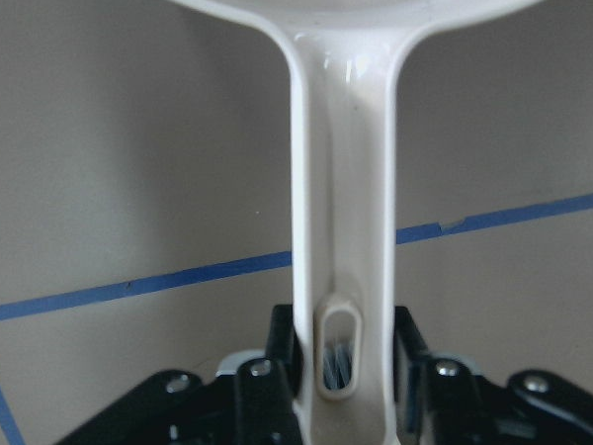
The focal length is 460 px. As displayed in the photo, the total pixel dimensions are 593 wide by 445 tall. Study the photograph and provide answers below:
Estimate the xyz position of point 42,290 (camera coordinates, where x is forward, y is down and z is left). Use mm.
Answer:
(272, 39, 148)

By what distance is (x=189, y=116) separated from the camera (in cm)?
24.8

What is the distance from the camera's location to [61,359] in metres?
0.288

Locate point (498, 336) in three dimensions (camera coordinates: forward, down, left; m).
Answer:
(0.310, 0.078, -0.138)

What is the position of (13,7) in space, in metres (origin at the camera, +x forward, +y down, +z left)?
(0.225, -0.103, 0.135)

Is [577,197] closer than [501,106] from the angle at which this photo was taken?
No

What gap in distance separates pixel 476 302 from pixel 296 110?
0.716 ft

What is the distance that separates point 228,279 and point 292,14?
0.170 m

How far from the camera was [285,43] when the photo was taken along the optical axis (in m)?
0.138

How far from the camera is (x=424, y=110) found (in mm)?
257

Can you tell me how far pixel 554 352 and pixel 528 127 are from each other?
0.537ft

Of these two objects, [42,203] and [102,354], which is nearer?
[42,203]

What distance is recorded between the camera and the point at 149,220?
0.264 metres

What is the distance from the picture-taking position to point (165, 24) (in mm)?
232

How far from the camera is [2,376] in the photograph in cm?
28.8

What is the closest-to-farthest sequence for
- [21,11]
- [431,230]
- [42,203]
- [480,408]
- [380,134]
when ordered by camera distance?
[480,408] → [380,134] → [21,11] → [42,203] → [431,230]

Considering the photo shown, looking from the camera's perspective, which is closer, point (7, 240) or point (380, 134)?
point (380, 134)

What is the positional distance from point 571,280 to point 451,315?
8.4cm

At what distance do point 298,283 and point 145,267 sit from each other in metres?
0.158

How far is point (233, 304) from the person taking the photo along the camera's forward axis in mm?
285

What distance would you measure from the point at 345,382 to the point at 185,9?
0.623 feet

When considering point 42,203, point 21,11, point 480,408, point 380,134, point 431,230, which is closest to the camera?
point 480,408

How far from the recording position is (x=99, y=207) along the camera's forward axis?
10.21 inches
